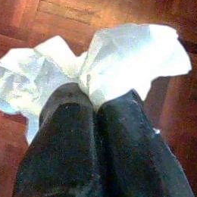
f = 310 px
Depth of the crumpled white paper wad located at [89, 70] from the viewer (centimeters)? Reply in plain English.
It's about 8.2 cm away.
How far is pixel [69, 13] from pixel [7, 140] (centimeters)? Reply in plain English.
Estimated: 31.8 cm.
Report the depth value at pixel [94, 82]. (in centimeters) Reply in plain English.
Estimated at 7.9 cm.
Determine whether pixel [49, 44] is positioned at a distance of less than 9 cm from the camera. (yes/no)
No.
